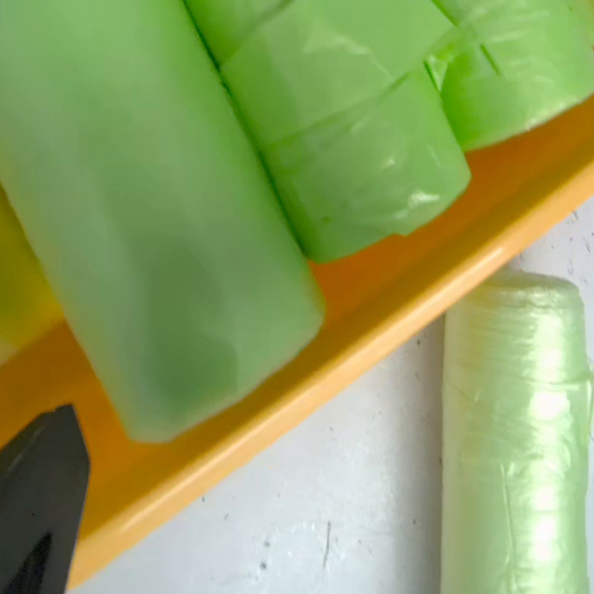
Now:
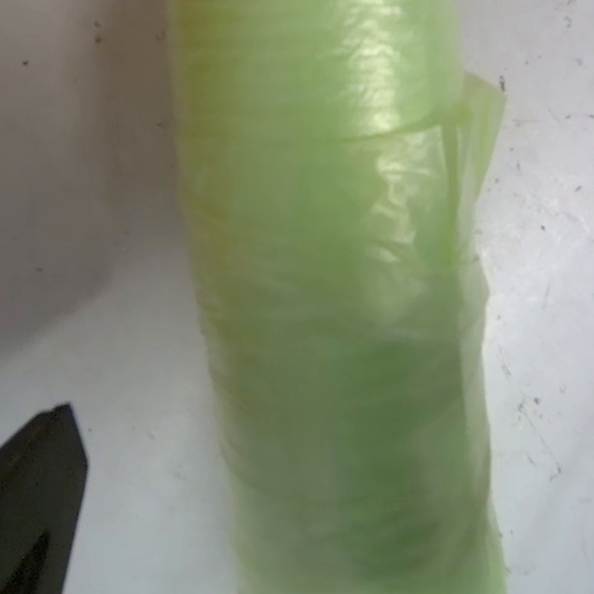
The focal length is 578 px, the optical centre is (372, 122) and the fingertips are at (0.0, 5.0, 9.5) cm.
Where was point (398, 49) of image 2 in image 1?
[561, 346]
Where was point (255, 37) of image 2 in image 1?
[499, 331]
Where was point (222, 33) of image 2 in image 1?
[484, 325]
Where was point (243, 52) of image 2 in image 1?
[492, 337]
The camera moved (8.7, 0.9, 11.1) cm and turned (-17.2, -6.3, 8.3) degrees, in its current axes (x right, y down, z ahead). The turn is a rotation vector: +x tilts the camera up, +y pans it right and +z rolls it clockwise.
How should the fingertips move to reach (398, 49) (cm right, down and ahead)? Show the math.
Match in image 1: (561, 346)
Lens distortion: small
With the camera's turn undone = (561, 346) rotated by (17.2, 6.3, -8.3) degrees = (638, 135)
Parallax in x = 638 - 398 = 240 px
Pixels from centre = 638 - 372 = 266 px
Depth = (focal length * move right - pixels from centre * move ahead) / parallax = (578 * 8.7 - 266 * 11.1) / 240 = (5028.6 - 2952.6) / 240 = 2076 / 240 = 8.7 cm
Right of the camera = (x - centre x) * depth / focal length = (398 - 372) * 8.7 / 578 = 0.4 cm
Down from the camera = (y - centre y) * depth / focal length = (49 - 122) * 8.7 / 578 = -1.1 cm
Offset = (right, down, depth) - fingertips = (0.4, -1.1, 8.7) - (0.0, 5.0, 9.5) = (0.4, -6.1, -0.8) cm
If I closed now, would that point be between the fingertips? no
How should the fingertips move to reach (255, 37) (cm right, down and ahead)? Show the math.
Match in image 1: (499, 331)
Lens distortion: small
With the camera's turn undone = (499, 331) rotated by (17.2, 6.3, -8.3) degrees = (575, 129)
Parallax in x = 575 - 255 = 320 px
Pixels from centre = 575 - 372 = 203 px
Depth = (focal length * move right - pixels from centre * move ahead) / parallax = (578 * 8.7 - 203 * 11.1) / 320 = (5028.6 - 2253.3) / 320 = 2775.3 / 320 = 8.7 cm
Right of the camera = (x - centre x) * depth / focal length = (255 - 372) * 8.7 / 578 = -1.8 cm
Down from the camera = (y - centre y) * depth / focal length = (37 - 122) * 8.7 / 578 = -1.3 cm
Offset = (right, down, depth) - fingertips = (-1.8, -1.3, 8.7) - (0.0, 5.0, 9.5) = (-1.8, -6.3, -0.8) cm
If I closed now, would that point be between the fingertips? no
